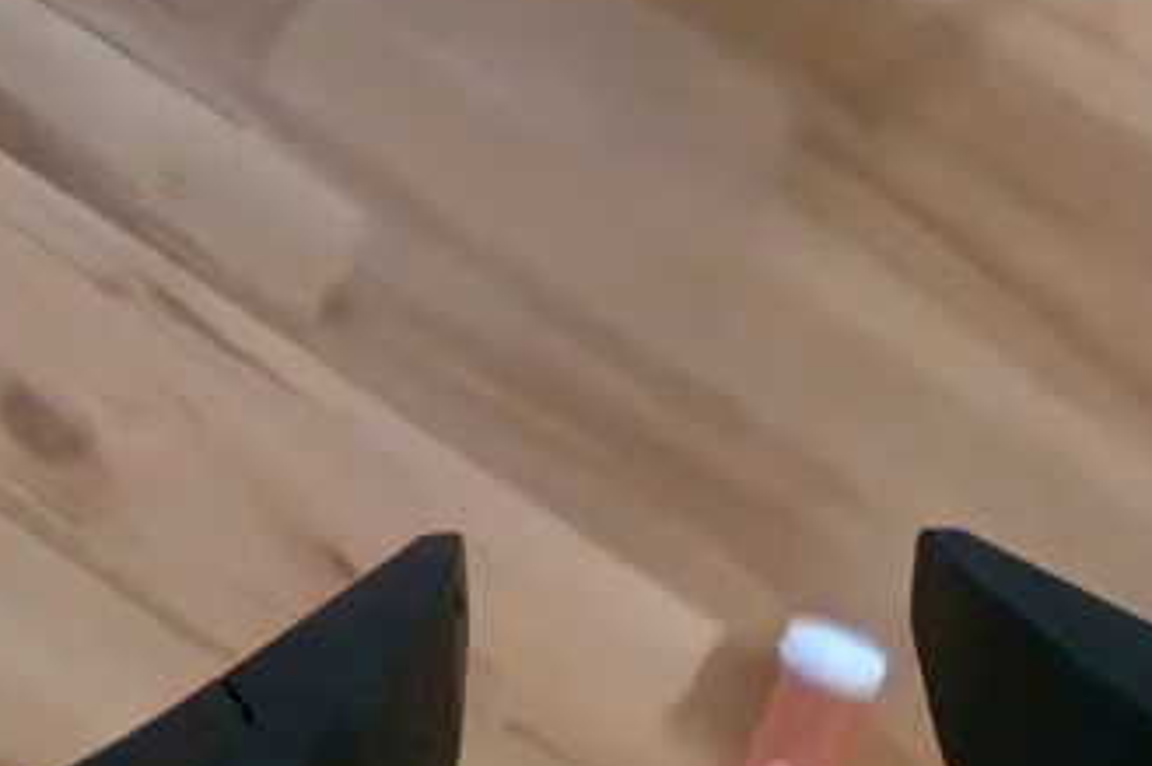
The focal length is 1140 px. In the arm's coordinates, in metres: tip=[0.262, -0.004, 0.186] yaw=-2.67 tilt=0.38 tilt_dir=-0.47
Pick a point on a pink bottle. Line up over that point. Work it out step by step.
Pink bottle: at (789, 750)
Where the gripper would land: (809, 409)
Gap right in the picture ≈ -0.004 m
Gap up in the picture ≈ -0.094 m
Picture right, in the arm's axes = (cos(yaw), sin(yaw)) = (cos(-2.67), sin(-2.67)) = (-0.891, -0.454)
Picture up, in the arm's axes = (-sin(yaw), cos(yaw)) = (0.454, -0.891)
Move = gap right × picture right + gap up × picture up = -0.004 × (-0.891, -0.454) + (-0.094) × (0.454, -0.891) = (-0.039, 0.086) m
Target = tip + move = (0.262, -0.004) + (-0.039, 0.086) = (0.223, 0.082) m
Length of the move = √((-0.039)² + 0.086²) = 0.094 m
Lined up before the move (within 0.02 m)? 0.094 ≥ 0.02, so no
